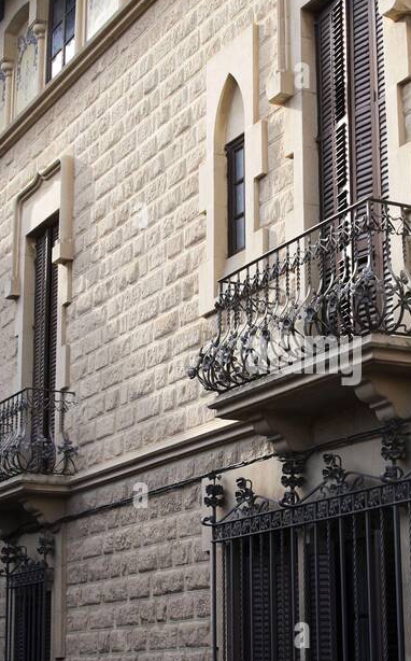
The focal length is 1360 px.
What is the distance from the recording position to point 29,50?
18.2 metres

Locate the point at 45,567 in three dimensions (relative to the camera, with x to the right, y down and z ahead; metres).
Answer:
(-1.81, 2.69, 15.49)

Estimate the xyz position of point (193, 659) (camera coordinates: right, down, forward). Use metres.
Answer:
(-0.11, 2.93, 12.04)

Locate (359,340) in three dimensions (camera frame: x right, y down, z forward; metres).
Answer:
(1.03, 0.07, 9.03)

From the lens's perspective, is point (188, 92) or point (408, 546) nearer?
point (408, 546)

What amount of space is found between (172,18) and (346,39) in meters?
3.42

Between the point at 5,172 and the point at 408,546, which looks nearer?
the point at 408,546

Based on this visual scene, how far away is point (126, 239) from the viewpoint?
14493 mm

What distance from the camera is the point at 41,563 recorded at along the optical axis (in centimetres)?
1563

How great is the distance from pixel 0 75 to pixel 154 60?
5.30 meters

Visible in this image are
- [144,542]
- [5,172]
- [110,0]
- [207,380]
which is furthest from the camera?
[5,172]

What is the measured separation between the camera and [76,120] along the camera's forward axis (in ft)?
53.3

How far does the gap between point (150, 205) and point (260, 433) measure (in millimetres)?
3899

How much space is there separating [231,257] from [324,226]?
7.33 ft

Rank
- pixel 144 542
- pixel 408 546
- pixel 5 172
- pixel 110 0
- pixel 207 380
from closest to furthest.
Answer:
pixel 408 546
pixel 207 380
pixel 144 542
pixel 110 0
pixel 5 172

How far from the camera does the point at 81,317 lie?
15350mm

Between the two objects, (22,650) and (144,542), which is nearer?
(144,542)

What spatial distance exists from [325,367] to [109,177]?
6.43 m

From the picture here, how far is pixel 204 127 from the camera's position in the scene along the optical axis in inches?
513

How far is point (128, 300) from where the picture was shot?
559 inches

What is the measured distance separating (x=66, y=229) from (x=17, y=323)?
2039mm

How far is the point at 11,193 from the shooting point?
1822 centimetres

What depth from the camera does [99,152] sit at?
50.8 ft
